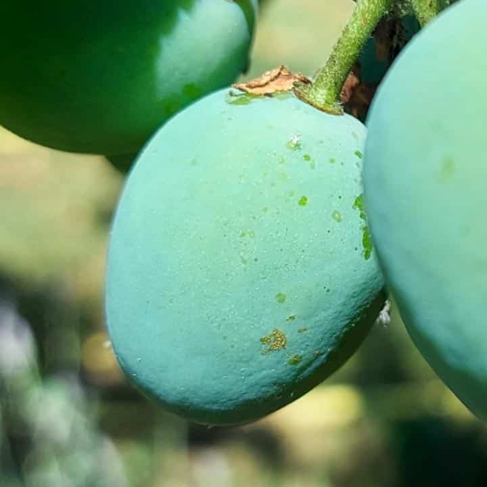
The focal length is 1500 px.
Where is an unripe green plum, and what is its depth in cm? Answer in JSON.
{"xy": [241, 257], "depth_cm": 11.0}
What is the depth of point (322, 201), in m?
0.110
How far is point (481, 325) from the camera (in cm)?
9.3
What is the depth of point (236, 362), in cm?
11.3
